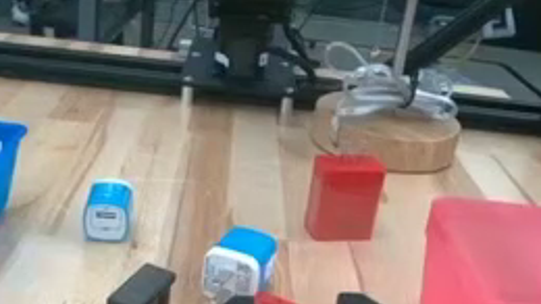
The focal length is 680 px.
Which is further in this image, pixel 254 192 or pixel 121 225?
pixel 254 192

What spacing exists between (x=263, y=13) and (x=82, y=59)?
0.218 m

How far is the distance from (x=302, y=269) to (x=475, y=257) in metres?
0.108

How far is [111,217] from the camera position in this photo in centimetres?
42.9

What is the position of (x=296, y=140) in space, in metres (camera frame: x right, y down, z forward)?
(0.024, -0.010, 0.661)

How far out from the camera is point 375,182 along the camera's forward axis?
1.540ft

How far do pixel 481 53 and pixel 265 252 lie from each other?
0.550 m

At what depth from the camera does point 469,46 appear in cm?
74.6

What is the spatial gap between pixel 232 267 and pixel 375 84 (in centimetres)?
30.7

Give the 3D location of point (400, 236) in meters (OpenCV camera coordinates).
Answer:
(0.095, 0.063, 0.499)

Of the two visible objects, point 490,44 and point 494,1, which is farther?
point 490,44

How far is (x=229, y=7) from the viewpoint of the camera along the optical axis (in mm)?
709

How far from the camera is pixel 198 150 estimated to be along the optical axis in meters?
0.605

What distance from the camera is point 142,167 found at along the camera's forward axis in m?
0.554

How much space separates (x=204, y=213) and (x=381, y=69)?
0.242 metres

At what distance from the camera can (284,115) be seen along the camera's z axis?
722 millimetres

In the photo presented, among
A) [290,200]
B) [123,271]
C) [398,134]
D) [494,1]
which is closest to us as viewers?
[123,271]

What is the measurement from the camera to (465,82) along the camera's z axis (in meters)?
0.849

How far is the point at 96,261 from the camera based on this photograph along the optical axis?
411 mm

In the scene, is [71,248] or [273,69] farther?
[273,69]

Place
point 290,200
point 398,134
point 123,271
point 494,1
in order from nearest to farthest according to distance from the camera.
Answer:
point 123,271 < point 290,200 < point 398,134 < point 494,1

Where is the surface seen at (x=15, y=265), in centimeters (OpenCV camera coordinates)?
(-15.3, 6.8, 39.4)

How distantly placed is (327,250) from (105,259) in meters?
0.151
